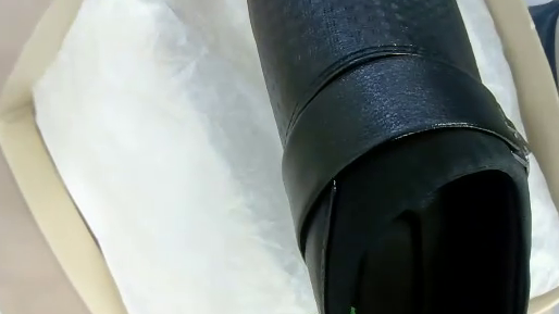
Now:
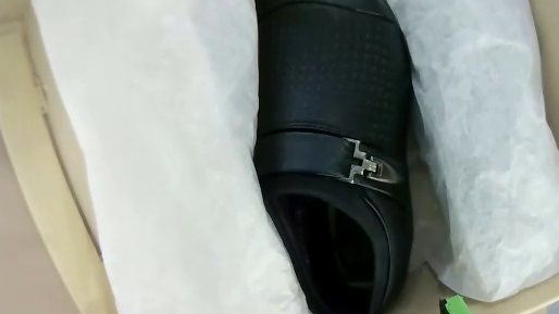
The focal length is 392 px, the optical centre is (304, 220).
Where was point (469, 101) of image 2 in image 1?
hidden
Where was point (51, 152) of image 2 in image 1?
[82, 224]
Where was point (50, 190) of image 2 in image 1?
[86, 258]
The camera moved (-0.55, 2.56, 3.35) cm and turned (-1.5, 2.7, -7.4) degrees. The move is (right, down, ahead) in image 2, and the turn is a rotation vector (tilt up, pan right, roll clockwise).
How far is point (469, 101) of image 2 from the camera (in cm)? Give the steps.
Same point in image 1: hidden, so can't triangulate
Estimated depth ≈ 19.4 cm
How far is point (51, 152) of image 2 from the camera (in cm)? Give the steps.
Same point in image 1: (82, 224)
Lens distortion: too large to triangulate
Estimated depth ≈ 29.2 cm
